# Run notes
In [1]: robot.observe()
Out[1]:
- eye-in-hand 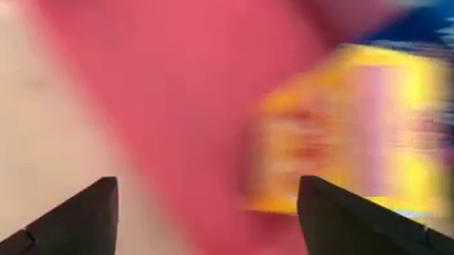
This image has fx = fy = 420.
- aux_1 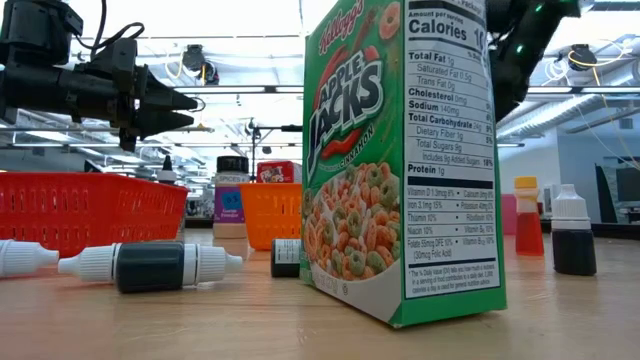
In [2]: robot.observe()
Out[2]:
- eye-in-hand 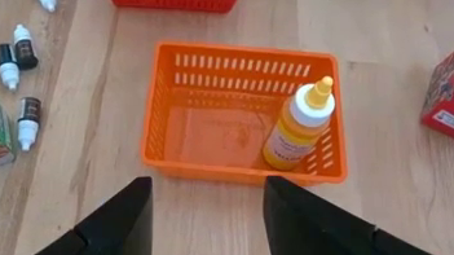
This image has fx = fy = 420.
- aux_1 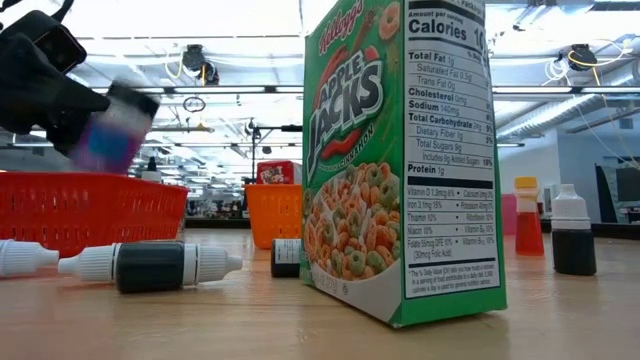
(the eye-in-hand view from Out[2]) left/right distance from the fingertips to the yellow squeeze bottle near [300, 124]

Approximately 3.2 in to the right.

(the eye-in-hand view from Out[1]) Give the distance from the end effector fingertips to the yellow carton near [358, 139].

Close to 3.7 in.

